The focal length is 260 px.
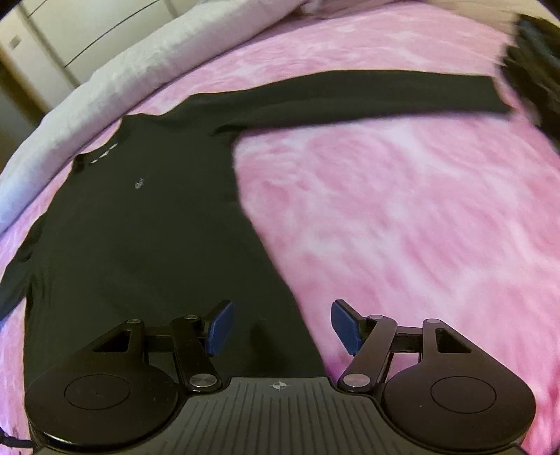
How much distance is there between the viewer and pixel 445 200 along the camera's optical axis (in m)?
0.179

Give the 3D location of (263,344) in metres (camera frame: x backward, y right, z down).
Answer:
(-0.153, -0.007, 0.067)

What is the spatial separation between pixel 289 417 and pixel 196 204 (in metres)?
0.236

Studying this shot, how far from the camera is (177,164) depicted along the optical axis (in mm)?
303

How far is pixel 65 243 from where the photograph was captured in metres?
0.325

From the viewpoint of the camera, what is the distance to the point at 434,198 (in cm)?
18.3

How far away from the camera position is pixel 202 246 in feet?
0.737

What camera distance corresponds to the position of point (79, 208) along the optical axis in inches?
14.11

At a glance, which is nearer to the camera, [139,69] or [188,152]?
[188,152]

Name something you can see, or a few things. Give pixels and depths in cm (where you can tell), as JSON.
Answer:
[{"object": "dark green long-sleeved shirt", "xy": [140, 224], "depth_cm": 27.2}, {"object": "white cabinet", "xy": [63, 39]}, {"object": "pink floral bedspread", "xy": [403, 217], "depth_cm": 18.5}]

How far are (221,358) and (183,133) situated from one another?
31.5 cm

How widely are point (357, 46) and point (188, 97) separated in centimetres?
31.8

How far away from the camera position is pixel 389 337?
0.072 meters

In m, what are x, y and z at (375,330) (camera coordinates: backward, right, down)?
(-0.078, 0.034, 0.031)

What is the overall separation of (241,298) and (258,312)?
18 millimetres

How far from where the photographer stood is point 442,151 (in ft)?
0.657

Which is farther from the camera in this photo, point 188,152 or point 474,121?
point 188,152

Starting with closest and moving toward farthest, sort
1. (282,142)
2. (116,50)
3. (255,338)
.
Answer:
(255,338)
(282,142)
(116,50)
